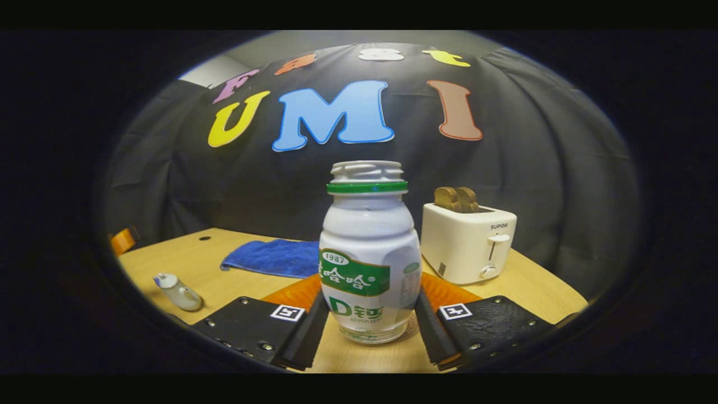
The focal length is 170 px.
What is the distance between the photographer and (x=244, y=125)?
0.403 m

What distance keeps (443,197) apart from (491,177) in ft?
0.833

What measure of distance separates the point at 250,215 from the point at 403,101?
64.4 centimetres

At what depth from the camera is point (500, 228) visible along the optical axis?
0.652 feet

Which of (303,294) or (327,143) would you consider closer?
(303,294)

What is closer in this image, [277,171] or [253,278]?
[253,278]

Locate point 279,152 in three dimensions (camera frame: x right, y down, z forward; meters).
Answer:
(-0.238, -0.211, 0.427)

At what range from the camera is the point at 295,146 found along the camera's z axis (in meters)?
0.419

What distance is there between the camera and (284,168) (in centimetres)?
44.1

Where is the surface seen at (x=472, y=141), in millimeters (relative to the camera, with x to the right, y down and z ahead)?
(338, -252, 363)

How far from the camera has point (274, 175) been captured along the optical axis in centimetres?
45.1

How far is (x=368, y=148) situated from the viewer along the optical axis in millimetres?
408

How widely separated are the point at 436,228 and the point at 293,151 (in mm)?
428

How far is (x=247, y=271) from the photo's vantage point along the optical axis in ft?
0.934

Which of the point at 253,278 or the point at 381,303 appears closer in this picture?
the point at 381,303

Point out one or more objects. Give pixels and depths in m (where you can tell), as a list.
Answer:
- white toaster [468, 244]: 0.215 m
- wooden table [212, 269]
- water bottle [368, 264]
- teapot [178, 293]
- blue cloth [275, 258]: 0.319 m

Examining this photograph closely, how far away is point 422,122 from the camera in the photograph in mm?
371

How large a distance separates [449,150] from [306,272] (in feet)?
1.597
